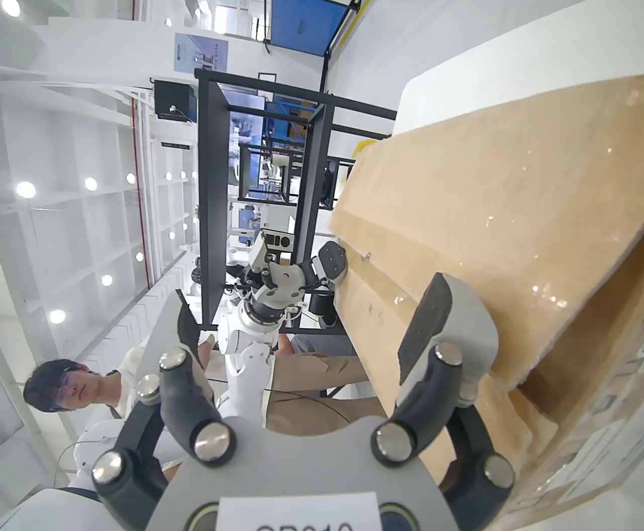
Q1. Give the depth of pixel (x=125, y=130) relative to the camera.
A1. 422.8 cm

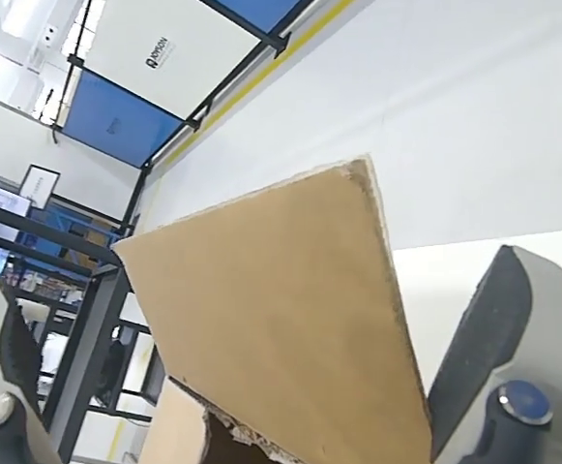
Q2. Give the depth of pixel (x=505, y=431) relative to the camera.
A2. 7.1 cm

